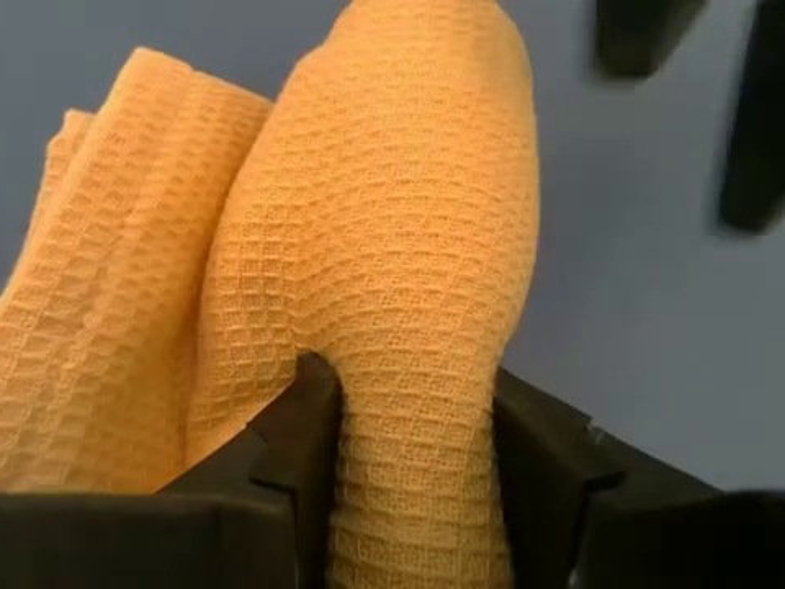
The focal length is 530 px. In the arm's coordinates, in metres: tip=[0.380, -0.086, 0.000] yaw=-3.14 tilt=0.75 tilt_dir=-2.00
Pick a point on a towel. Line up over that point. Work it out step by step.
Towel: at (380, 246)
Going straight down, the gripper lands at: (400, 394)
Error right in the picture ≈ -0.015 m
Error up in the picture ≈ 0.021 m
Picture right, in the arm's axes = (cos(yaw), sin(yaw)) = (cos(-3.14), sin(-3.14)) = (-1.000, -0.002)
Picture up, in the arm's axes = (-sin(yaw), cos(yaw)) = (0.002, -1.000)
Move = error right × picture right + error up × picture up = -0.015 × (-1.000, -0.002) + 0.021 × (0.002, -1.000) = (0.015, -0.021) m
Goal = tip + move = (0.380, -0.086) + (0.015, -0.021) = (0.395, -0.107) m
Length of the move = √(0.015² + (-0.021)²) = 0.026 m
Already lined up (within 0.02 m)? 0.026 ≥ 0.02, so no
